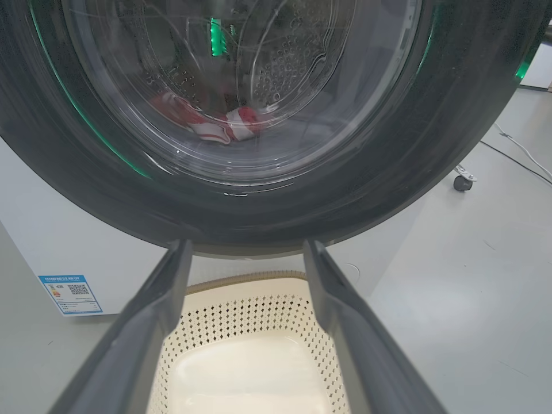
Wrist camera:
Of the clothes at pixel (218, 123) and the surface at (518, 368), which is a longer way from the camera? The surface at (518, 368)
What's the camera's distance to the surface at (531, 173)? 1239 mm
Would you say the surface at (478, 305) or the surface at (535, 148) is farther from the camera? The surface at (535, 148)
